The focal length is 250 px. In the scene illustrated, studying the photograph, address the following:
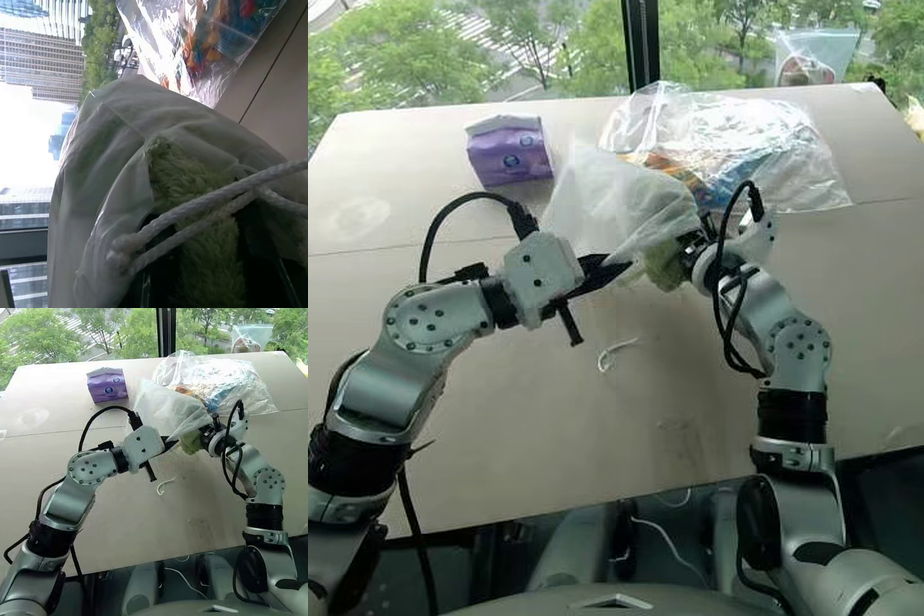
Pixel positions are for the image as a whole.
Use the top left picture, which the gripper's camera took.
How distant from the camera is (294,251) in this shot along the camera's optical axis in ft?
0.248

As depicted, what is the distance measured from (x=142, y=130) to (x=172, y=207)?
55 mm

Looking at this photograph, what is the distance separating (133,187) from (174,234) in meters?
0.021

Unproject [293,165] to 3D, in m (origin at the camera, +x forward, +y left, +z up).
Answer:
(0.072, -0.041, -0.003)

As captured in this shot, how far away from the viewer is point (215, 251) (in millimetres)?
63

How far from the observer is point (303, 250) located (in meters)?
0.076

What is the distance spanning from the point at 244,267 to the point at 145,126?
78 mm

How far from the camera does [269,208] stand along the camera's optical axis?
7.4 cm

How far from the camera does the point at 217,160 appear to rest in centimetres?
8.5

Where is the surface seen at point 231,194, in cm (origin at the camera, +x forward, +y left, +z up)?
(6.6, -2.0, -1.1)

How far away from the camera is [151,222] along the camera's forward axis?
0.064 metres

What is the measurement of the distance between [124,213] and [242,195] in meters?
0.035

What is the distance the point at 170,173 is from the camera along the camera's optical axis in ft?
0.256

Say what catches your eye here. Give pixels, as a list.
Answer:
- white cord [230,193]
- towel [198,193]

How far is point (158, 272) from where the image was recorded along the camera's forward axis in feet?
0.202
